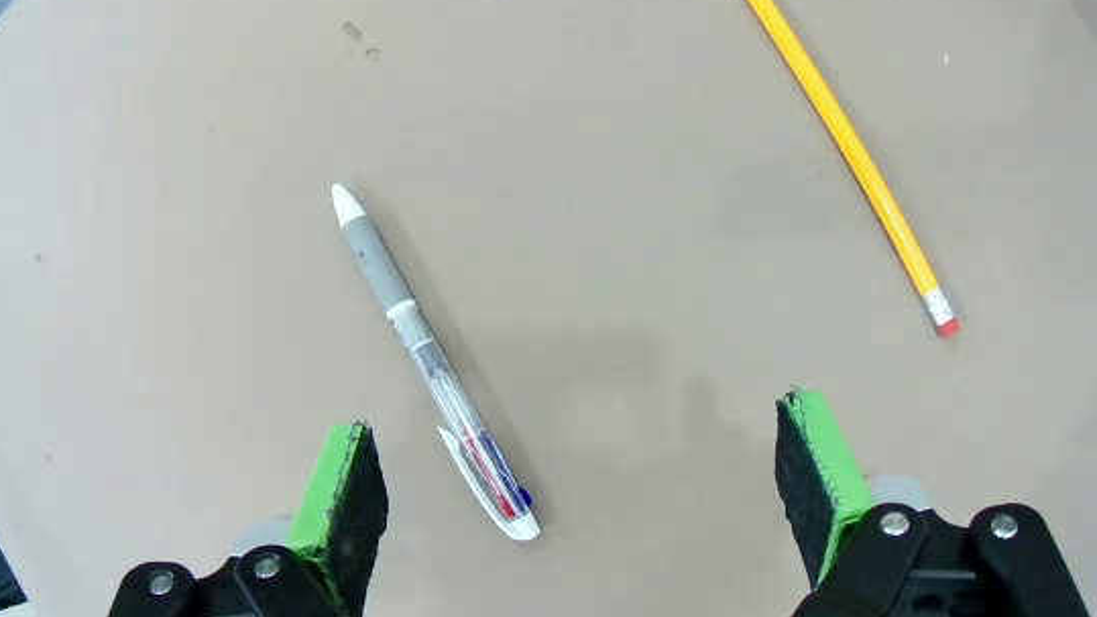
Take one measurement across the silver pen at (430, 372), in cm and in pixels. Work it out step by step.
True span ≈ 13.9 cm
Edges: (332, 199), (527, 540)
Span in the image = sqrt((527 - 332)^2 + (540 - 199)^2) = 393 px
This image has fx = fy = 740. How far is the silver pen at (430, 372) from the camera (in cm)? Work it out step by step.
Depth = focal length * true span / span in the image = 740 * 13.9 / 393 = 26.2 cm
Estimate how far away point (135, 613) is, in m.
0.082
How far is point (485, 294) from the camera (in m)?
0.257
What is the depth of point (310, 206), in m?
0.272
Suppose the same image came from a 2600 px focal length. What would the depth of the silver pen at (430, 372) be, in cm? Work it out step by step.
Depth = focal length * true span / span in the image = 2600 * 13.9 / 393 = 92.0 cm
